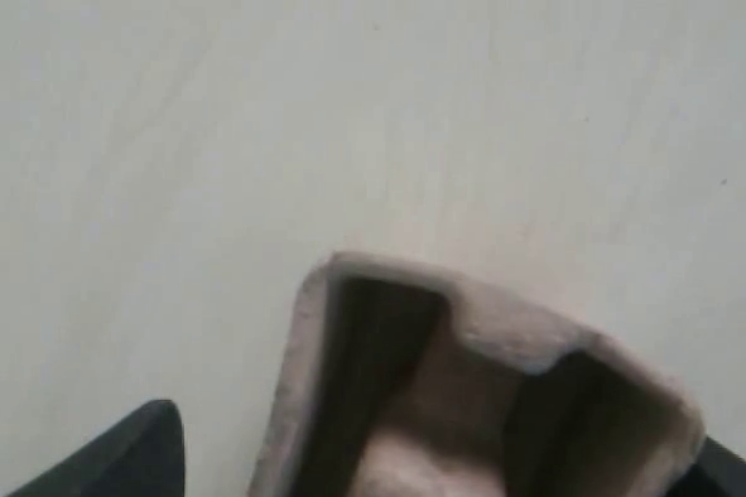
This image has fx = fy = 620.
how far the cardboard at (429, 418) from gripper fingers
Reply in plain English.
The distance separating the cardboard at (429, 418) from the fingertips is 0.8 cm.

